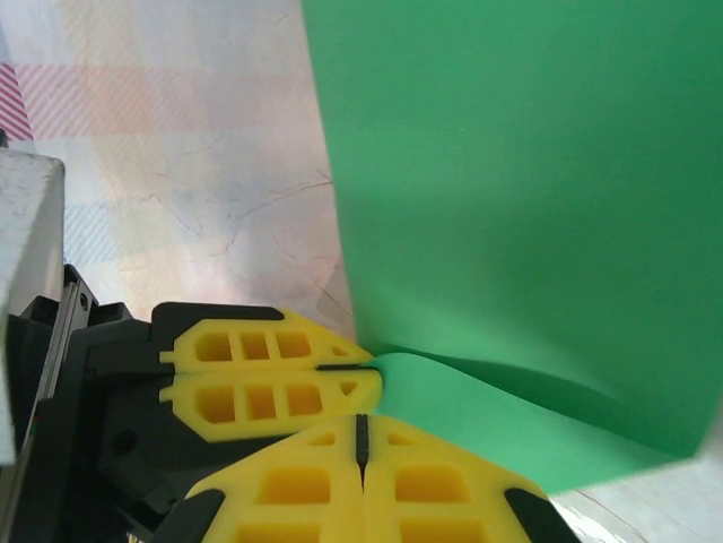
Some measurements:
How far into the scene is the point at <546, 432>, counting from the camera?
10.7 cm.
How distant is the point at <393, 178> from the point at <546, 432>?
Around 7.6 cm.
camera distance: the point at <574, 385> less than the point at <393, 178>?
Yes.
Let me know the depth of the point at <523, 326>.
10.6 cm, roughly.
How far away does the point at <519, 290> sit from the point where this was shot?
I'd say 10.4 cm.
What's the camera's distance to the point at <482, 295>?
11.2 cm, roughly.
